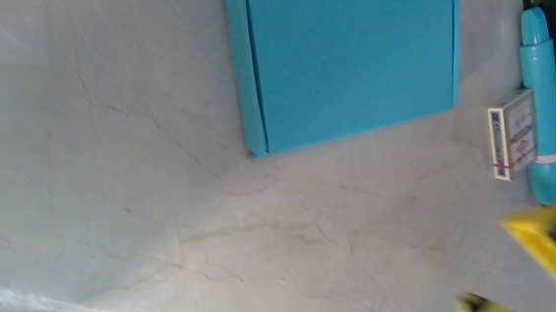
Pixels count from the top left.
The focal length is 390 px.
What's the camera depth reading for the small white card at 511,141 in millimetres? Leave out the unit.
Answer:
429
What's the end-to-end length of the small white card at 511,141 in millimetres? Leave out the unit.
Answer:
90
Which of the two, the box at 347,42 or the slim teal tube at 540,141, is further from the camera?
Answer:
slim teal tube
